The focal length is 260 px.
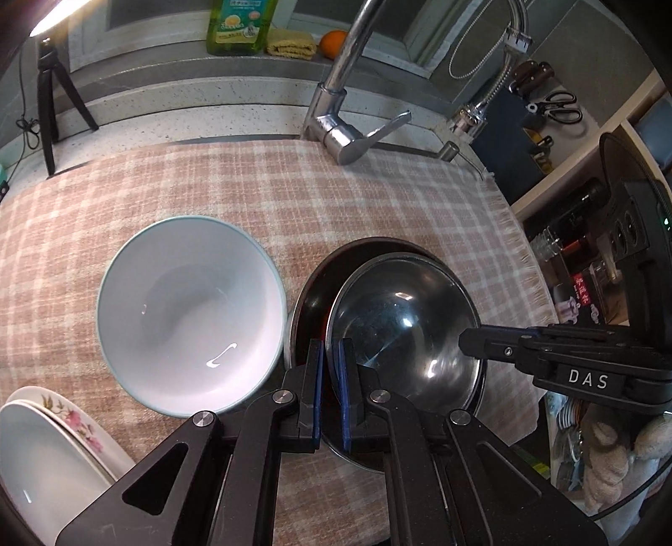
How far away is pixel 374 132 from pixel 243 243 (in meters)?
0.200

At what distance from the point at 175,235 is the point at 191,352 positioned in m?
0.077

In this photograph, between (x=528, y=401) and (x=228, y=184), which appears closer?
(x=228, y=184)

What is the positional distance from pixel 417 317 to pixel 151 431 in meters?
0.207

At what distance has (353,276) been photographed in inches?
5.28

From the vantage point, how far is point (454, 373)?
155 mm

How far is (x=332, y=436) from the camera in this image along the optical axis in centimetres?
11.1

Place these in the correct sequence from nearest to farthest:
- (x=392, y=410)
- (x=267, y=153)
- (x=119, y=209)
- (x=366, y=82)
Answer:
(x=392, y=410) < (x=119, y=209) < (x=267, y=153) < (x=366, y=82)

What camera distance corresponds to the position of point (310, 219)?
0.237 m

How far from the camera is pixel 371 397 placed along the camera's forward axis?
78 mm

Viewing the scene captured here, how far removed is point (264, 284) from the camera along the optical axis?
149 millimetres

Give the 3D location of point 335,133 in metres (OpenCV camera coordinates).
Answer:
(0.005, -0.162, 0.255)

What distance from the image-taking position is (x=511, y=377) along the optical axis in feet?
0.848

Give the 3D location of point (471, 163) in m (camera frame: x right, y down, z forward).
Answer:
(0.256, -0.210, 0.387)

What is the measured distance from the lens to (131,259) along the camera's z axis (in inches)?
4.44

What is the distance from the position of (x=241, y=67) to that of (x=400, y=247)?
0.368 meters

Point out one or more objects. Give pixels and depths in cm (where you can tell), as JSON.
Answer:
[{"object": "tripod", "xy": [46, 104]}, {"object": "white bowl", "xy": [189, 311], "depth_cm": 15.8}, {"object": "soap bottle", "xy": [238, 25]}, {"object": "tap", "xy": [339, 127], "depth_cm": 25.6}]

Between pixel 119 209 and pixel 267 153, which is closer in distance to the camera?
pixel 119 209
